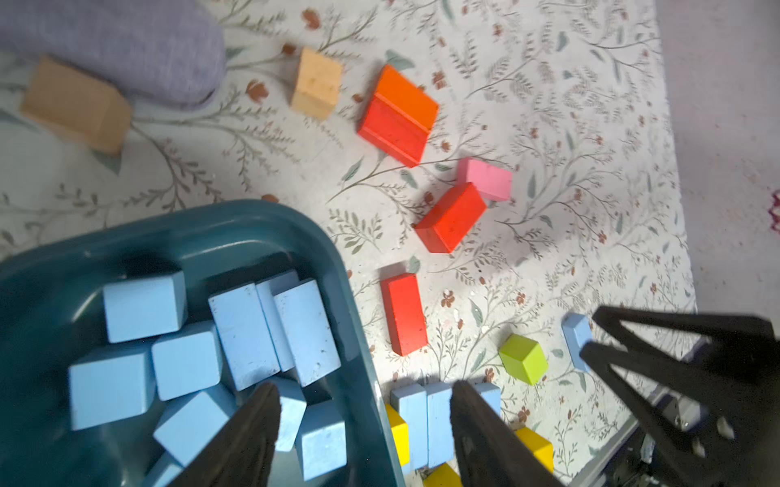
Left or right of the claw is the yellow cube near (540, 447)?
Right.
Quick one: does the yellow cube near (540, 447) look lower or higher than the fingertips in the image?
Lower.
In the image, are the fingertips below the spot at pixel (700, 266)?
Yes.
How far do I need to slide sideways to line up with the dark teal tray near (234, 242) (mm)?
92mm left.
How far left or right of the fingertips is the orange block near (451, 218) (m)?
0.066m right.
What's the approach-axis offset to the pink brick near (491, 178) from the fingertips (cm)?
Roughly 19.6cm.
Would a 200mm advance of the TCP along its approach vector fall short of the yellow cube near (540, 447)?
No.
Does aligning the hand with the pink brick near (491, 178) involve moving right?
Yes.
